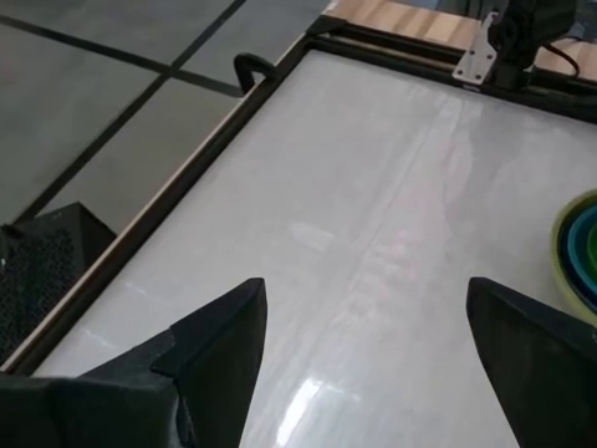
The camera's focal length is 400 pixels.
Does the surface at [360, 373] appear closer to the camera than the surface at [277, 86] in this picture? Yes
What distance is the surface at [439, 54] from the camera at? No need to be exact. 0.71 m
Given 0.6 m, is the surface at [82, 208] nearer the camera than that? No
Where along the depth axis is the surface at [404, 21], counting from the camera? No need to be exact. 0.80 m
Give the depth of the surface at [294, 158] relative to the camera. No need to be exact. 0.66 m
need distance the surface at [360, 373] to the surface at [277, 86]
No need to be exact. 0.55 m
Estimate how far from the lens the surface at [583, 81] is. No need to be exact. 0.60 m
distance from the surface at [439, 54] to the surface at [82, 208]? No need to be exact. 0.83 m
